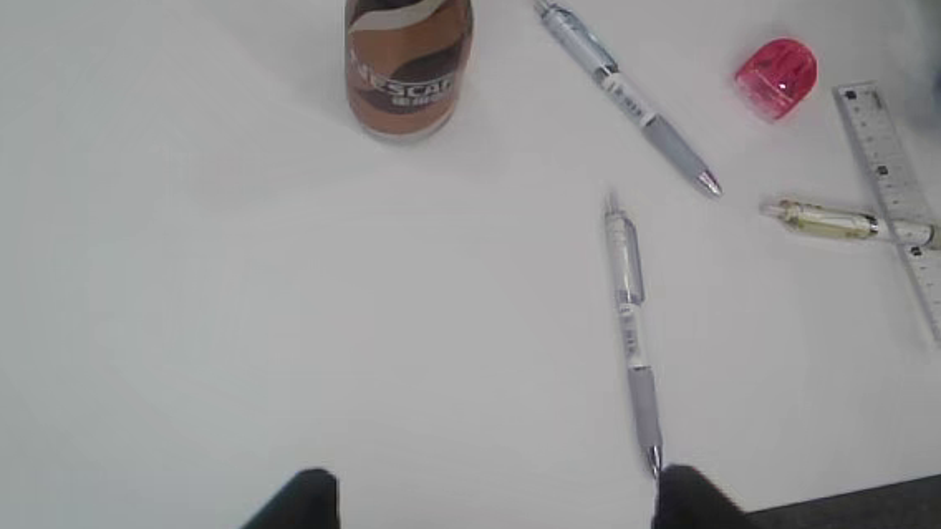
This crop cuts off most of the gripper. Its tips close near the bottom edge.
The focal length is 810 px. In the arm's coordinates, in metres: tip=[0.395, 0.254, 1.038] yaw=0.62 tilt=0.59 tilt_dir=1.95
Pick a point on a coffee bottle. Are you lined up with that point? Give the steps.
Coffee bottle: at (408, 14)
Where the gripper would land: (397, 495)
Offset right in the picture ≈ -0.006 m
Offset up in the picture ≈ 0.186 m
Picture right, in the arm's axes = (cos(yaw), sin(yaw)) = (cos(0.62), sin(0.62)) = (0.814, 0.581)
Picture up, in the arm's axes = (-sin(yaw), cos(yaw)) = (-0.581, 0.814)
Move = offset right × picture right + offset up × picture up = -0.006 × (0.814, 0.581) + 0.186 × (-0.581, 0.814) = (-0.113, 0.148) m
Goal = tip + move = (0.395, 0.254) + (-0.113, 0.148) = (0.282, 0.402) m
Length of the move = √((-0.113)² + 0.148²) = 0.186 m
Lined up (within 0.02 m)? 0.186 ≥ 0.02, so no
